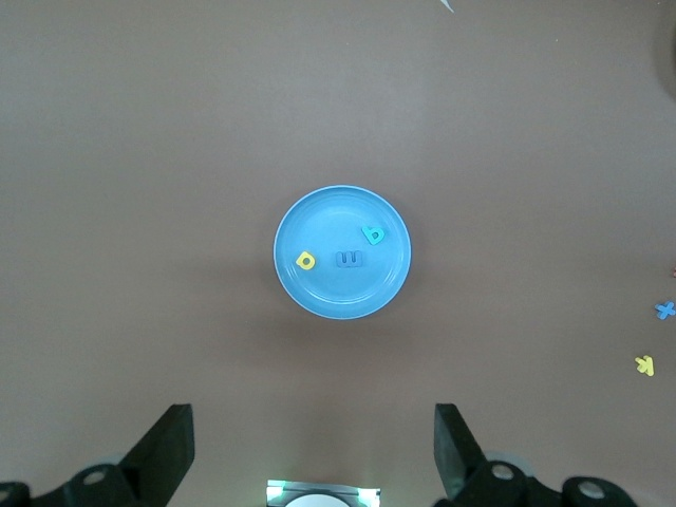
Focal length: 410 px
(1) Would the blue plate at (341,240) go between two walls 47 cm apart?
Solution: Yes
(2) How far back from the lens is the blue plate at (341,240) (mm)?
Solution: About 609 mm
